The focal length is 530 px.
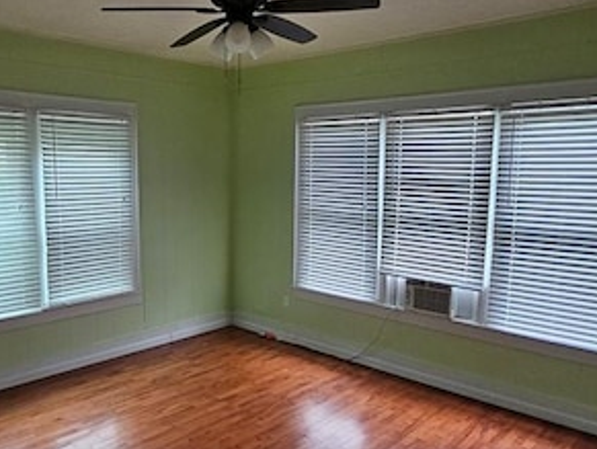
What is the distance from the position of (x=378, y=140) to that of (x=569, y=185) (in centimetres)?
139

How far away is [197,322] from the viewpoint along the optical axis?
5217 mm

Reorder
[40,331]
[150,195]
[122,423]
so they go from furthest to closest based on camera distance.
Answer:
[150,195], [40,331], [122,423]

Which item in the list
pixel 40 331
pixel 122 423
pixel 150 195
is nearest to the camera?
pixel 122 423

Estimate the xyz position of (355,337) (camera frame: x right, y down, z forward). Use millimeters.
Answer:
(447, 976, 4645)

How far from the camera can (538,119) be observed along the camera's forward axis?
3.71 metres

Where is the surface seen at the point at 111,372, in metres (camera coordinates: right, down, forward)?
(-1.55, 1.22, 4.14)

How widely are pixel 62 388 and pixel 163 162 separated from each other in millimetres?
2120

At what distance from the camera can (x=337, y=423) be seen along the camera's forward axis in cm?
351

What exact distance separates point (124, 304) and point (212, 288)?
1.08m

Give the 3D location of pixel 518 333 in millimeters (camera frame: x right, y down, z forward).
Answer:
(1444, 750, 3858)

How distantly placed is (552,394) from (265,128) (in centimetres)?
316

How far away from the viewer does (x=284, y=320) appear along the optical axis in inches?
203

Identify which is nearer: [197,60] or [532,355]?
[532,355]

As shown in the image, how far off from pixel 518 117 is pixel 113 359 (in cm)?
361

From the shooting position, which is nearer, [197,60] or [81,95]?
[81,95]

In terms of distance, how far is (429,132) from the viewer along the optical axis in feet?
13.7

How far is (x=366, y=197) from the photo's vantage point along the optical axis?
178 inches

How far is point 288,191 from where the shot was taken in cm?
502

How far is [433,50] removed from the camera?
4.11 metres

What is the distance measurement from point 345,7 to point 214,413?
2.61 metres

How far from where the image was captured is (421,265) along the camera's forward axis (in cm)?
428

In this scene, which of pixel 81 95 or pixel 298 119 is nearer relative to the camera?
pixel 81 95
